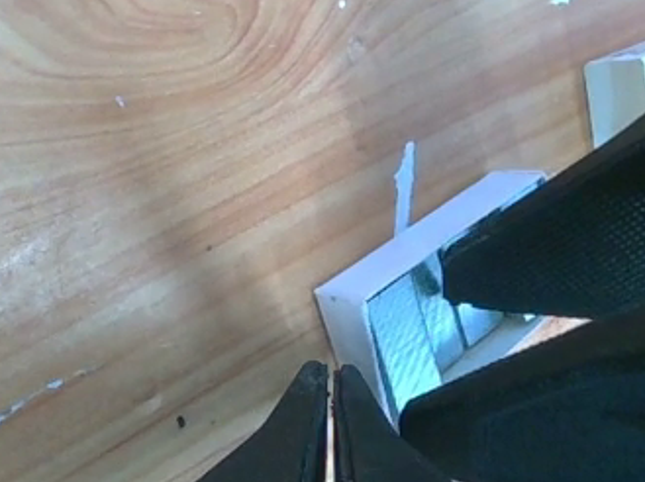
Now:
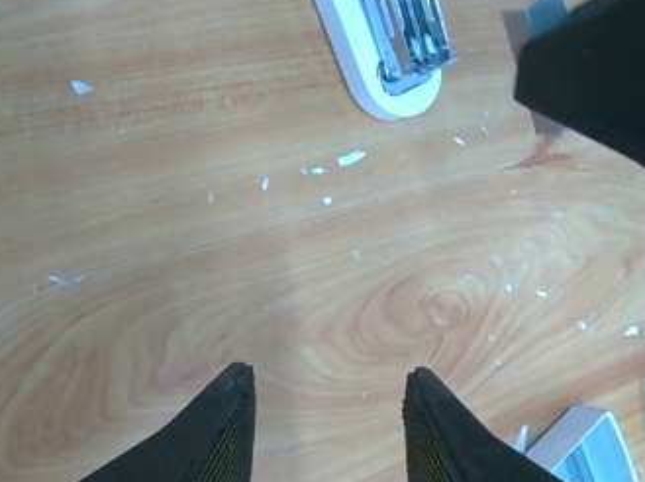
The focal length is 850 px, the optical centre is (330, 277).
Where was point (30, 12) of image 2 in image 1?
out of view
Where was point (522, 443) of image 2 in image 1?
[408, 169]
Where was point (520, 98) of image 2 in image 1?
out of view
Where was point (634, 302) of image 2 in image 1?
out of view
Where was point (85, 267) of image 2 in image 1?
out of view
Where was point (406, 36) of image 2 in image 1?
out of view
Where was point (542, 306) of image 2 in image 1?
out of view
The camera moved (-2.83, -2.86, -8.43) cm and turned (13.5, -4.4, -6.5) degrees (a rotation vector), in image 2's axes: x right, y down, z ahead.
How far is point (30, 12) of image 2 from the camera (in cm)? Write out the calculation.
In image 1: out of view, so can't triangulate
Estimated depth ≈ 16.9 cm
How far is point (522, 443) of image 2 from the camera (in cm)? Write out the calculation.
In image 1: (408, 169)
Lens distortion: small
Corrected for the turn = (408, 169) rotated by (-13.5, 4.4, 6.5) degrees = (475, 383)
Shift in y = 383 - 443 = -60 px
Pixels from centre = 383 - 277 = 106 px
Depth = (focal length × move down - pixels from centre × move ahead) / shift = (850 × (-2.86) - 106 × (-8.43)) / (-60) = (-2431 - (-893.58)) / (-60) = -1537.42 / (-60) = 25.6 cm
